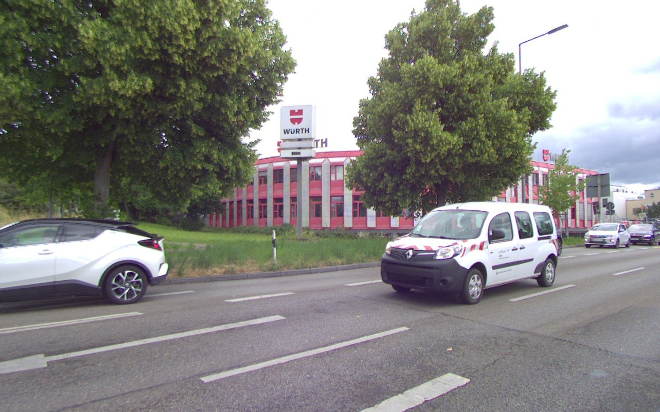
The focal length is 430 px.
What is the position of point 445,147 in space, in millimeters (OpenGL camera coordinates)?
(4469, 2182, -16745)

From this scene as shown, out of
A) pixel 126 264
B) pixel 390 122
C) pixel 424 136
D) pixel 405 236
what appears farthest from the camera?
pixel 390 122

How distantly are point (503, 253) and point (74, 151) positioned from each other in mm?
10999

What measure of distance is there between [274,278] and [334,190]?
95.9 ft

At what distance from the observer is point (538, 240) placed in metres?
8.98

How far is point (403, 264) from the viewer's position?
7.85 meters

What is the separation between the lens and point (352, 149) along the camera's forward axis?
132ft

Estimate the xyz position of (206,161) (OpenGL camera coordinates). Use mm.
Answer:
(-3418, 1188, -11776)

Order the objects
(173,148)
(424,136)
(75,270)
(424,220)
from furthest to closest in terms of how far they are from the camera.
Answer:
(424,136), (173,148), (424,220), (75,270)

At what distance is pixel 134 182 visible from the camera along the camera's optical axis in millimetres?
14467

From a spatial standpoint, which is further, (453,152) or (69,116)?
(453,152)

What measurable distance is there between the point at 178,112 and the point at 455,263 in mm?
6963

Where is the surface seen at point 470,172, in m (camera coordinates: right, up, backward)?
(6.22, 1.41, -19.04)

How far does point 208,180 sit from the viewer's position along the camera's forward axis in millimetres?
12004

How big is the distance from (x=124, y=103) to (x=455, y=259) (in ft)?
24.0

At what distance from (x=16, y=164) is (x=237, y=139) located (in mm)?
6125

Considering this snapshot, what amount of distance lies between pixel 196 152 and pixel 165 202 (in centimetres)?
396

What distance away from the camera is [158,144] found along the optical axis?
447 inches

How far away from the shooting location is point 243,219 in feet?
151

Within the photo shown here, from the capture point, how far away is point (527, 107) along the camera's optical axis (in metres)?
18.0

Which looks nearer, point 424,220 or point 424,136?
point 424,220

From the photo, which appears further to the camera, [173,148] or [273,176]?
[273,176]

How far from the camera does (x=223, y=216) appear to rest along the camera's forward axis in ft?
167
